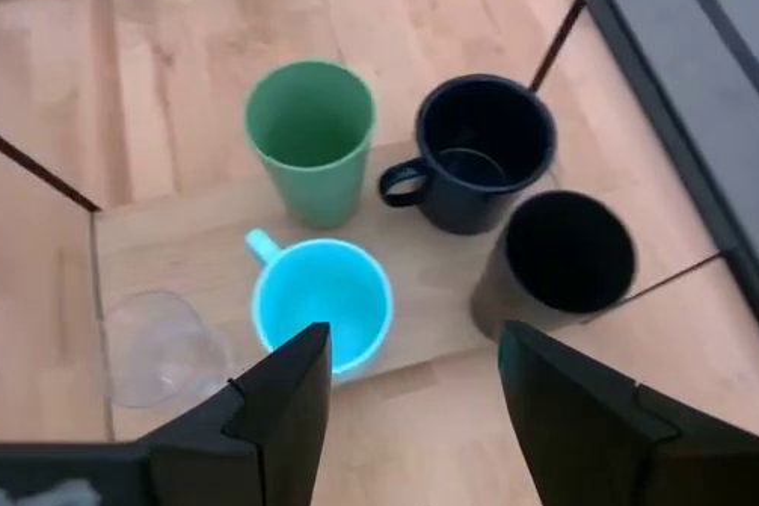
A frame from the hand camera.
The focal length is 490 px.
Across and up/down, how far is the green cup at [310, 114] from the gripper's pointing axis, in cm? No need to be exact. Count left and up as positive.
5, 3

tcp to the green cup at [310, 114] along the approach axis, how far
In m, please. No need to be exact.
0.28

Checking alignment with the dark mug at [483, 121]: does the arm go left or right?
right

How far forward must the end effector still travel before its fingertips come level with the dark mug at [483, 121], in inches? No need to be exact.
13

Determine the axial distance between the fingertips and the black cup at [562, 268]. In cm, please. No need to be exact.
22

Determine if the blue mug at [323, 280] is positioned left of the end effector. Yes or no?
Yes.

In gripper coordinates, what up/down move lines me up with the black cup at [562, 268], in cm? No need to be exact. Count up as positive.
-7

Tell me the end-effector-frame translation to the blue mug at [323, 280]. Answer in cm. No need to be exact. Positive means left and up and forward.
4, -8, 23

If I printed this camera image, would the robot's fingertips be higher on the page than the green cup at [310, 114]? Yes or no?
No.

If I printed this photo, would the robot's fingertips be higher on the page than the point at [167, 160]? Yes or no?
No.

